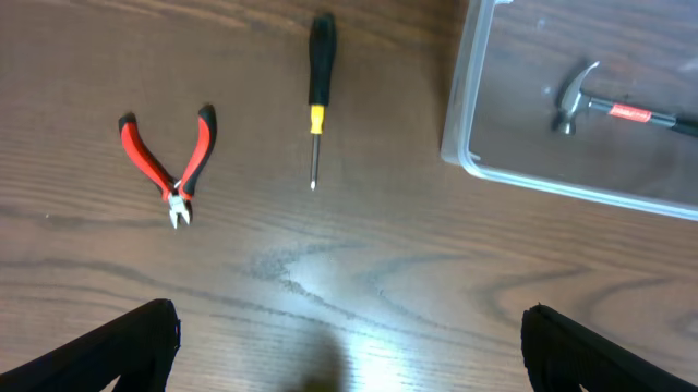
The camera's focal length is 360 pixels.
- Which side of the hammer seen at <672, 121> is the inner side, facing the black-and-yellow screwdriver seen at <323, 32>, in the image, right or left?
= left
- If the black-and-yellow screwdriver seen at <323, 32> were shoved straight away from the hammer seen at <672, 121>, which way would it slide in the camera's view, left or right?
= left
